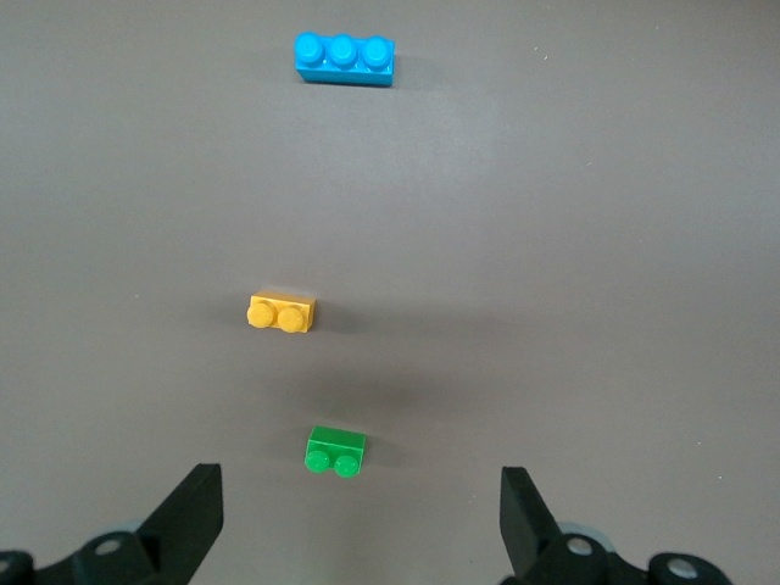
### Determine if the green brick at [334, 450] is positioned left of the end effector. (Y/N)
Y.

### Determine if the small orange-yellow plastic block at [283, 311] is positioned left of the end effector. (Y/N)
Y.

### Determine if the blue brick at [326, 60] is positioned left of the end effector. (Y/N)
Y.

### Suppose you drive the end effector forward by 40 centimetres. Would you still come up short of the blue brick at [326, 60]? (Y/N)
N.

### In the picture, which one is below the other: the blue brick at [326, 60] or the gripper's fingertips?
The gripper's fingertips.

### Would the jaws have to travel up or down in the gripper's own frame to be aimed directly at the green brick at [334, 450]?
Down.

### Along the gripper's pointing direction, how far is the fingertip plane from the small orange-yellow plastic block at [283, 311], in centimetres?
About 32.5 centimetres.

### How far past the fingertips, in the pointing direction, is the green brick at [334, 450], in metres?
About 0.350 metres.

